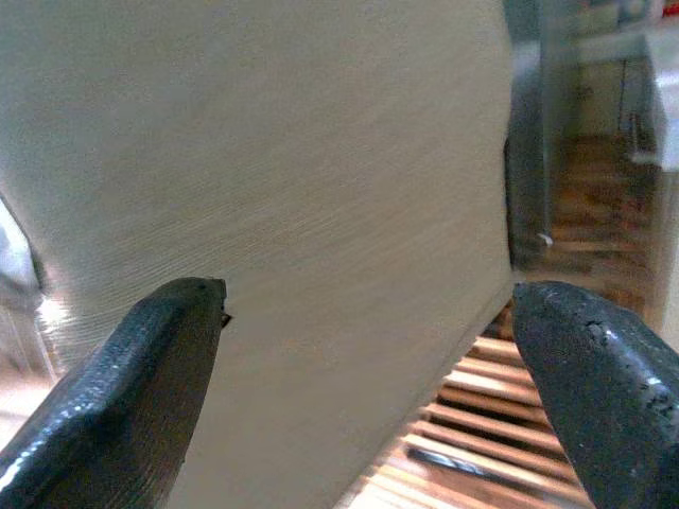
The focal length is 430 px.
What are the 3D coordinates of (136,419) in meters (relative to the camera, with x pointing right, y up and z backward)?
(-0.029, -0.024, -0.062)

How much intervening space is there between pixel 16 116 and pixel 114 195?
0.113 ft

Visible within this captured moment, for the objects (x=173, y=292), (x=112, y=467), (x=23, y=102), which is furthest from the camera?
(x=23, y=102)

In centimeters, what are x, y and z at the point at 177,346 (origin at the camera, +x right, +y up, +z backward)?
(-2.8, -1.6, -7.3)

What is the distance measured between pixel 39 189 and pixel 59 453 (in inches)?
4.39

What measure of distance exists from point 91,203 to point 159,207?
2.1 cm

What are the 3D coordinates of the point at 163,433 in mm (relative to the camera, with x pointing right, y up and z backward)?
(-29, -29, -70)

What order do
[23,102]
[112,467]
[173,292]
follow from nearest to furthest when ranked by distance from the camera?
[112,467], [173,292], [23,102]

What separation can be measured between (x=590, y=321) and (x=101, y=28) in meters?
0.156

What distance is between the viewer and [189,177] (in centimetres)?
15.5

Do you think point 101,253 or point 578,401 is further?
point 101,253

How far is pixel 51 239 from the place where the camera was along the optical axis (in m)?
0.140

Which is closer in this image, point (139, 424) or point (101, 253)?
point (139, 424)

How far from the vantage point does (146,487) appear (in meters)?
0.066

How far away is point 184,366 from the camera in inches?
3.02

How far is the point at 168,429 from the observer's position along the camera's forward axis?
7.1 cm

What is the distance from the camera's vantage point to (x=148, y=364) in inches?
2.53

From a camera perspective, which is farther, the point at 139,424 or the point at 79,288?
the point at 79,288

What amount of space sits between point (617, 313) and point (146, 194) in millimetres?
142

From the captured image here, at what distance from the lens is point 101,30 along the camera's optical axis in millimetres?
133

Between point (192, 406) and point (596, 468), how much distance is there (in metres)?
0.072

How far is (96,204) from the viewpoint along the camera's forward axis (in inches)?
5.65

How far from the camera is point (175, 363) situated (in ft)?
0.239
